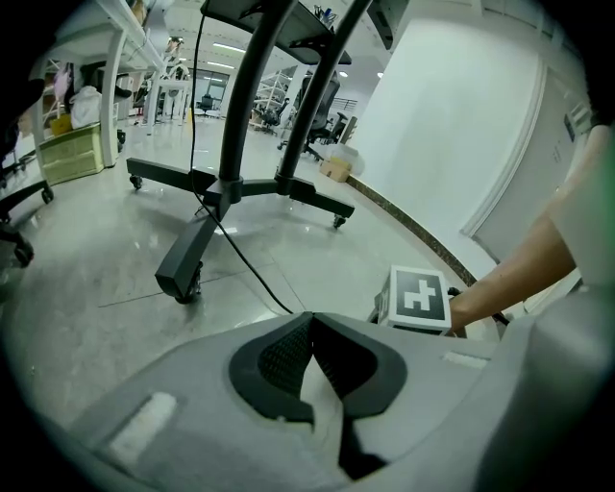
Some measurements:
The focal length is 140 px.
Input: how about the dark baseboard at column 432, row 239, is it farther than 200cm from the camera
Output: No.
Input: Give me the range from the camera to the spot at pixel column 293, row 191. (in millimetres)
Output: Approximately 467mm.
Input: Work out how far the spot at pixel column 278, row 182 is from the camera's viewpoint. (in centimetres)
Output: I'd say 43.2cm.
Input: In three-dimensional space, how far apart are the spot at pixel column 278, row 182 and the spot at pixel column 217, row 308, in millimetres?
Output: Straight line: 381mm.
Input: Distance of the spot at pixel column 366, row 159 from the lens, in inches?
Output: 50.9in.
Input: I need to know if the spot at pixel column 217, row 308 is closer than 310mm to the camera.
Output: Yes.
